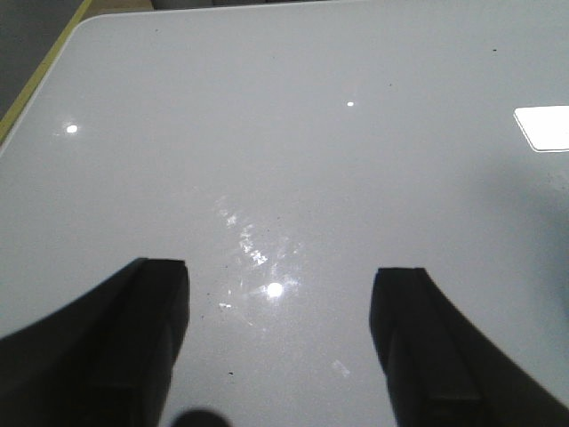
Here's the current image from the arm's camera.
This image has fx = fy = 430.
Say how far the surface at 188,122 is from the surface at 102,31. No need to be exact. Approximately 30 centimeters.
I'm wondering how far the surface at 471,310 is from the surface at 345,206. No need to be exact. Approximately 14 centimeters.
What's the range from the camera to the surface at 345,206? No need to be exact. Approximately 43 centimeters.
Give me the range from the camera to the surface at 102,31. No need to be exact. Approximately 71 centimeters.
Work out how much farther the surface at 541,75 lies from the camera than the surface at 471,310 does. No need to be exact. Approximately 21 centimeters.
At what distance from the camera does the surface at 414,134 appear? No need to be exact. Approximately 49 centimeters.
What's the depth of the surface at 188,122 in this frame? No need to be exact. Approximately 54 centimeters.
